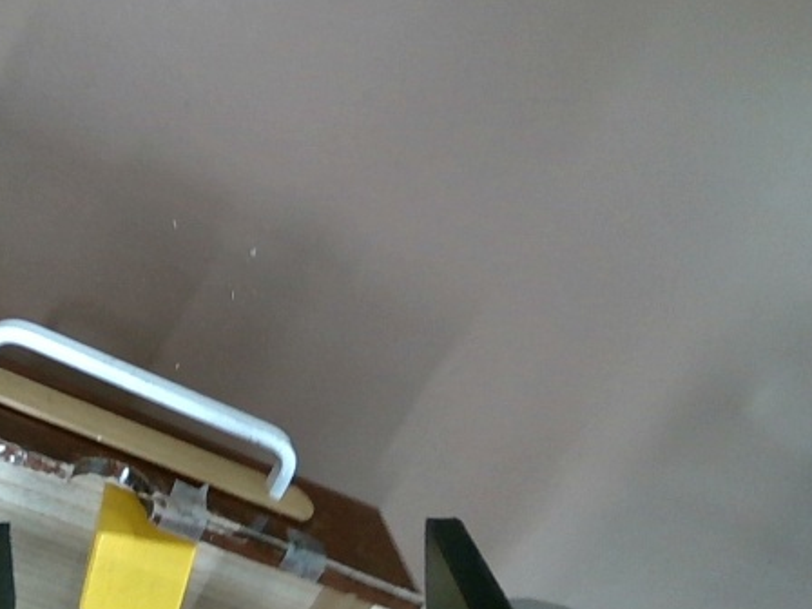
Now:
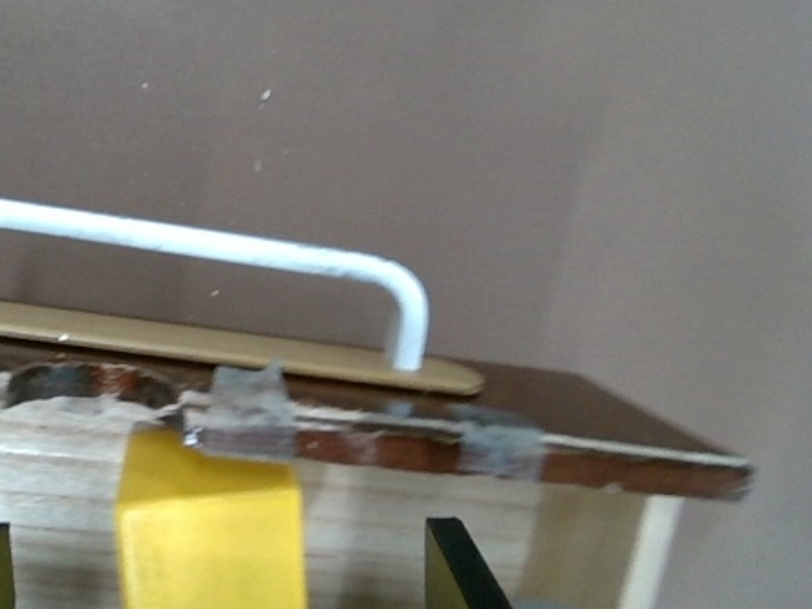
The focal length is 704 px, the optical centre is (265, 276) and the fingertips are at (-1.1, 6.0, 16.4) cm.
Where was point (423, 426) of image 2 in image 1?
[269, 541]
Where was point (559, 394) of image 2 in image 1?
[355, 526]
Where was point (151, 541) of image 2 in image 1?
[110, 552]
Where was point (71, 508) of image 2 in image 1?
[59, 506]
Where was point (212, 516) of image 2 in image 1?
[147, 549]
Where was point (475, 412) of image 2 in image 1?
[299, 537]
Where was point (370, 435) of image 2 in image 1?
[241, 540]
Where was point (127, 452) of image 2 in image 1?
[109, 492]
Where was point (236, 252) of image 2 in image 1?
[206, 414]
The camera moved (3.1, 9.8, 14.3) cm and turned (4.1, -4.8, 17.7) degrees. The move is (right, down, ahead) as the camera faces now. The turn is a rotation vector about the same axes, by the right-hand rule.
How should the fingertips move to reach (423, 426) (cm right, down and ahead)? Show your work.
Match in image 1: (269, 541)
Lens distortion: small
With the camera's turn undone = (269, 541) rotated by (-4.1, 4.8, -17.7) degrees = (420, 578)
Parallax in y = 578 − 426 = 152 px
Pixels from centre = 578 − 276 = 302 px
Depth = (focal length × move down − pixels from centre × move ahead) / parallax = (704 × 9.8 − 302 × 14.3) / 152 = (6899.2 − 4318.6) / 152 = 2580.6 / 152 = 17.0 cm
Right of the camera = (x − centre x) × depth / focal length = (423 − 265) × 17.0 / 704 = 3.8 cm
Down from the camera = (y − centre y) × depth / focal length = (426 − 276) × 17.0 / 704 = 3.6 cm
From the fingertips = (right, down, depth) − fingertips = (3.8, 3.6, 17.0) − (-1.1, 6.0, 16.4) = (4.9, -2.4, 0.6) cm
Between the fingers? no
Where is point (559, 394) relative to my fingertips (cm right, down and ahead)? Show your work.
Match in image 1: (355, 526)
Lens distortion: small
With the camera's turn undone = (355, 526) rotated by (-4.1, 4.8, -17.7) degrees = (502, 538)
Parallax in y = 538 − 394 = 144 px
Pixels from centre = 538 − 276 = 262 px
Depth = (focal length × move down − pixels from centre × move ahead) / parallax = (704 × 9.8 − 262 × 14.3) / 144 = (6899.2 − 3746.6) / 144 = 3152.6 / 144 = 21.9 cm
Right of the camera = (x − centre x) × depth / focal length = (559 − 265) × 21.9 / 704 = 9.1 cm
Down from the camera = (y − centre y) × depth / focal length = (394 − 276) × 21.9 / 704 = 3.7 cm
From the fingertips = (right, down, depth) − fingertips = (9.1, 3.7, 21.9) − (-1.1, 6.0, 16.4) = (10.2, -2.3, 5.5) cm
Between the fingers? no
